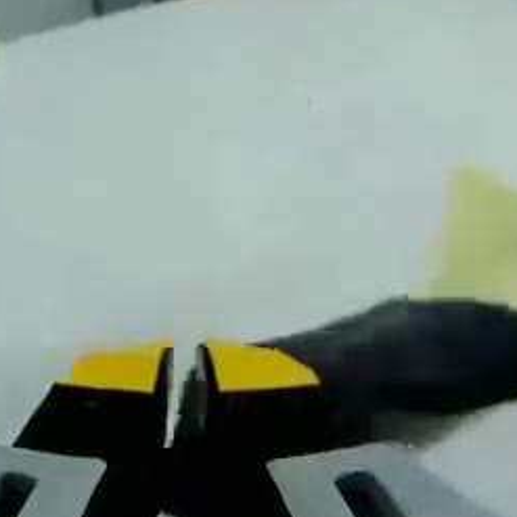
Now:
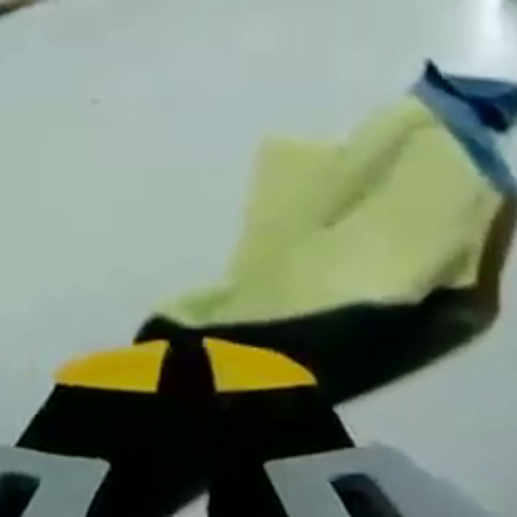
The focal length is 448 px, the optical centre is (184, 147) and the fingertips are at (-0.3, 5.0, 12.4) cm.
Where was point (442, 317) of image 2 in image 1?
out of view
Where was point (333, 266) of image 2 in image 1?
[511, 295]
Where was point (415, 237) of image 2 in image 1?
out of view
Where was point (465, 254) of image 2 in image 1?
out of view
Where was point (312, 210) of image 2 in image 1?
[498, 243]
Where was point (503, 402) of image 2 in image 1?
out of view
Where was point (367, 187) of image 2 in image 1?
out of view
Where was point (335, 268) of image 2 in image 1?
[512, 297]
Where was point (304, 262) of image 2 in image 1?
[485, 288]
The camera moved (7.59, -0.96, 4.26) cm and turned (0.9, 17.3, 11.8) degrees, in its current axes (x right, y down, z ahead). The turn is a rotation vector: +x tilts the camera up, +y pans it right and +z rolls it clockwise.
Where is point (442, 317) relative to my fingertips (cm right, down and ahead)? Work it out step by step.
Same point in image 1: out of view, so can't triangulate
Depth: about 23.0 cm
Right of the camera: about 16.0 cm
Down from the camera: about 10.5 cm
Offset = (right, down, depth) - fingertips = (16.0, 10.5, 23.0) - (-0.3, 5.0, 12.4) = (16.3, 5.5, 10.6) cm
Would the fingertips close on that exact spot? no
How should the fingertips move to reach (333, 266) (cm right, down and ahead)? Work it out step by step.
Same point in image 1: (511, 295)
Lens distortion: too large to triangulate
Depth: about 23.6 cm
Right of the camera: about 8.4 cm
Down from the camera: about 6.7 cm
Offset = (right, down, depth) - fingertips = (8.4, 6.7, 23.6) - (-0.3, 5.0, 12.4) = (8.7, 1.7, 11.2) cm
Would the fingertips close on that exact spot? no
